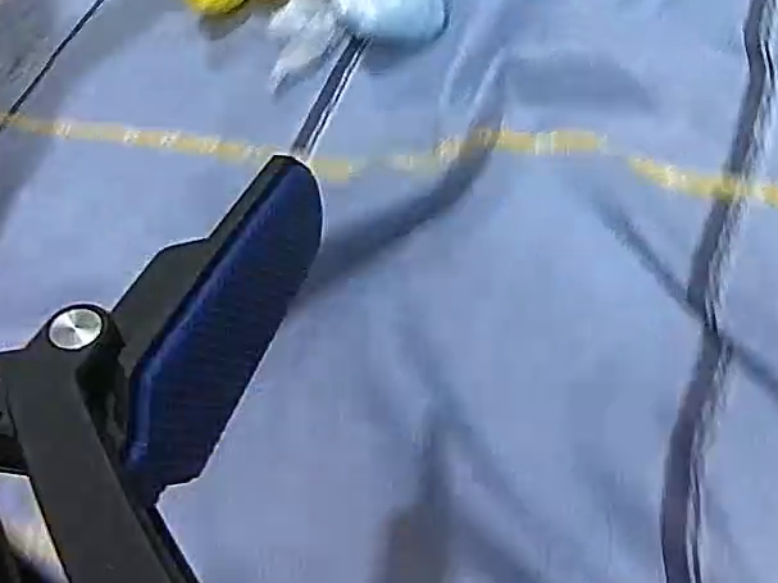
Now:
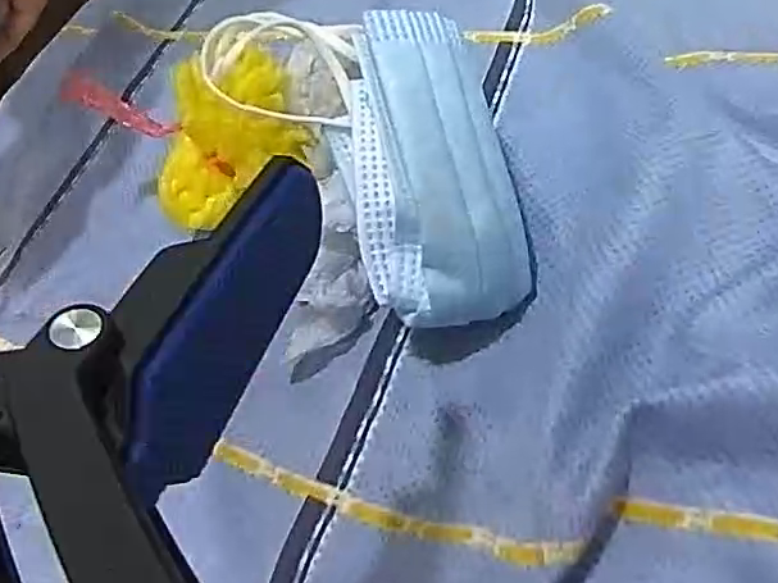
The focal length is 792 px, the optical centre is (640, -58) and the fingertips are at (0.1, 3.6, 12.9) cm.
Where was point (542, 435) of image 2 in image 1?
[445, 87]
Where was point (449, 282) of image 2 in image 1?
out of view
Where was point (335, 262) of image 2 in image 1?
[310, 6]
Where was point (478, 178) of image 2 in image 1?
out of view
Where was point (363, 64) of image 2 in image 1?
out of view
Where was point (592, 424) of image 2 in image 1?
[480, 74]
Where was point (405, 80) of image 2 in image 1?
out of view
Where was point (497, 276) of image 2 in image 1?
[423, 5]
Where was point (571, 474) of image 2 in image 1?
[462, 102]
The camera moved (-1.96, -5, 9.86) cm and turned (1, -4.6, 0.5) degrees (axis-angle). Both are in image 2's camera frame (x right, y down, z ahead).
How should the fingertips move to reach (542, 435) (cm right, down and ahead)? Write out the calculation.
Match in image 1: (445, 87)
Lens distortion: too large to triangulate
Depth ≈ 13.9 cm
Right of the camera ≈ -2.0 cm
Down from the camera ≈ 10.1 cm
From the fingertips = (right, down, depth) − fingertips = (-2.0, 10.1, 13.9) − (0.1, 3.6, 12.9) = (-2.1, 6.5, 1.0) cm
Is that point where the fingertips would close? no
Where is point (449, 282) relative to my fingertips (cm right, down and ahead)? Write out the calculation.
Match in image 1: out of view, so can't triangulate
Depth ≈ 15.7 cm
Right of the camera ≈ -4.1 cm
Down from the camera ≈ 7.4 cm
From the fingertips = (right, down, depth) − fingertips = (-4.1, 7.4, 15.7) − (0.1, 3.6, 12.9) = (-4.2, 3.8, 2.8) cm
Is that point where the fingertips would close? no
